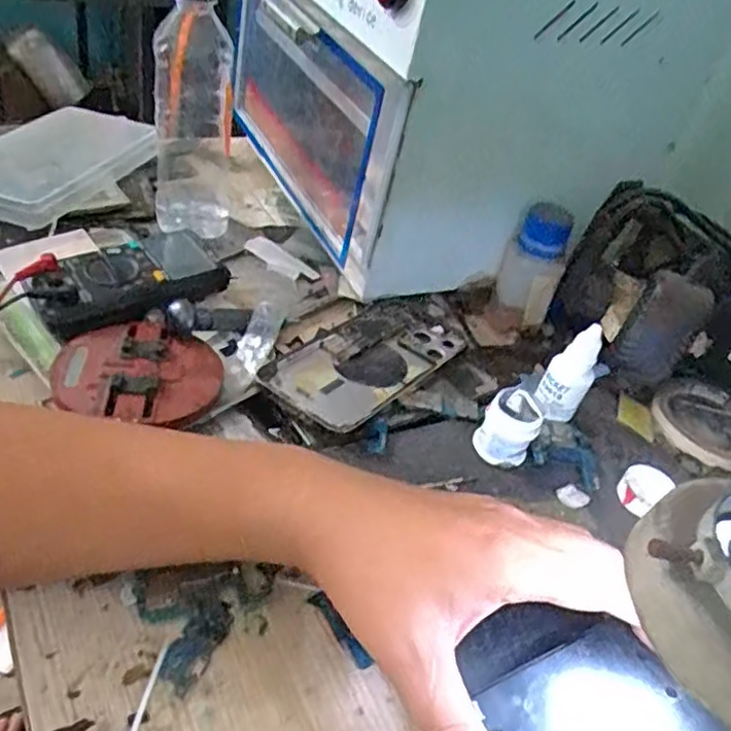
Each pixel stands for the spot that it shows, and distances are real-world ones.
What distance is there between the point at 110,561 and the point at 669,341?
0.35 meters

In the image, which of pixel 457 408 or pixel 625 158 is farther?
pixel 625 158

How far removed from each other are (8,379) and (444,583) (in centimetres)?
30.2

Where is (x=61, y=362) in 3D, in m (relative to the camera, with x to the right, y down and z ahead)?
(-0.180, -0.002, 0.401)

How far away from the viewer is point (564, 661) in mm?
316

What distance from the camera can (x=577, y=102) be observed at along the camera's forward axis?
0.49 m

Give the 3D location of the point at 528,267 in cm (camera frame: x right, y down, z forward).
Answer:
(13.0, -7.8, 53.9)

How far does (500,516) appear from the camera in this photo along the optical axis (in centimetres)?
31.1

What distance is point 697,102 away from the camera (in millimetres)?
552

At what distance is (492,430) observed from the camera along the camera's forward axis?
0.41 metres

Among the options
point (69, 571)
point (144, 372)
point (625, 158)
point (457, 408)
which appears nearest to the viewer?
point (69, 571)

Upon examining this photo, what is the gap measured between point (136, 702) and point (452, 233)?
37.5 centimetres

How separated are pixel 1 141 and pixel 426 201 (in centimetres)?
34.5

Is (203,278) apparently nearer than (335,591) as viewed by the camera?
No

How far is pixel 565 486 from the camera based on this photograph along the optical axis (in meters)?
0.41

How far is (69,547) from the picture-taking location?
307 mm

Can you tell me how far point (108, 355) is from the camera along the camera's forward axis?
0.41 metres

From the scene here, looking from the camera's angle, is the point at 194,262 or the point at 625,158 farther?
the point at 625,158

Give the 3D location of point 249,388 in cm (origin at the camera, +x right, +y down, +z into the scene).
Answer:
(-7.3, 1.5, 42.9)

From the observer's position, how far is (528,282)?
544 mm

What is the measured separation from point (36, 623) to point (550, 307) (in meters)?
0.41

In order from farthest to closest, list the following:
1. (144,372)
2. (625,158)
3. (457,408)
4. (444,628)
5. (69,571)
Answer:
(625,158), (457,408), (144,372), (69,571), (444,628)

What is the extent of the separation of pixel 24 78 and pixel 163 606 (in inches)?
83.04
